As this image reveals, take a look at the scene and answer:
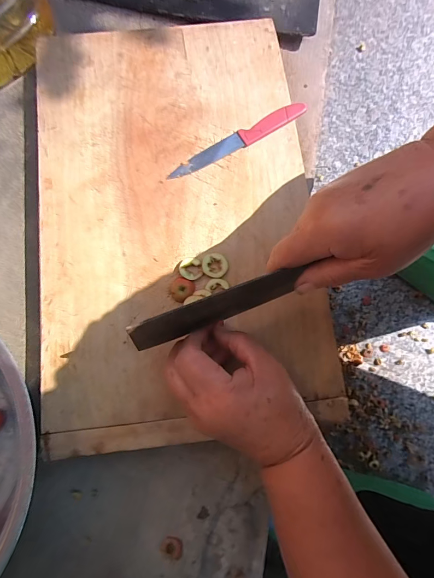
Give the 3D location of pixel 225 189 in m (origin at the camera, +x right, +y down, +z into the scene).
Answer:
(0.009, -0.106, 0.348)

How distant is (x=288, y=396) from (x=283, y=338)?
78 mm

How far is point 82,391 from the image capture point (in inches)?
11.75

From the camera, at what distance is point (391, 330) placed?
1.774ft

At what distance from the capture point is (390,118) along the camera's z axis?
0.631 meters

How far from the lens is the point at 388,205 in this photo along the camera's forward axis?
0.193 meters

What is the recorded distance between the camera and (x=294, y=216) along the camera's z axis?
34.4cm

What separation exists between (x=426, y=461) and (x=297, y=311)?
0.389 metres

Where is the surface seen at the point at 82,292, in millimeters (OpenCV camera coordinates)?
(-132, 3, 319)

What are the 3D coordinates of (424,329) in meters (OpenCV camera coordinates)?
(0.345, 0.068, 0.540)

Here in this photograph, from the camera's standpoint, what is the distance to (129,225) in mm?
335

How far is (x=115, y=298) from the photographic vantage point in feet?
1.045

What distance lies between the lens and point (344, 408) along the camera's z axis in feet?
1.002

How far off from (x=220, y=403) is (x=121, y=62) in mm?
385

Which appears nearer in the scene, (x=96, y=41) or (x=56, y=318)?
(x=56, y=318)

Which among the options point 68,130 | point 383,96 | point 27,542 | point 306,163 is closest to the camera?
point 27,542

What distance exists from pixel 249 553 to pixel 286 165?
40.0cm

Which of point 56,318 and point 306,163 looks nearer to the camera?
point 56,318

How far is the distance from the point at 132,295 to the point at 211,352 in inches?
3.81

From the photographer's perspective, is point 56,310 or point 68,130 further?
point 68,130

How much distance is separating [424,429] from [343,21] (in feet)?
2.617

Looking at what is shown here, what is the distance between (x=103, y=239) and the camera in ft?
1.085

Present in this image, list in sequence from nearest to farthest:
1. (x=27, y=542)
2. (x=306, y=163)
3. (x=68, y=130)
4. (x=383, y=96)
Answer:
(x=27, y=542) < (x=68, y=130) < (x=306, y=163) < (x=383, y=96)
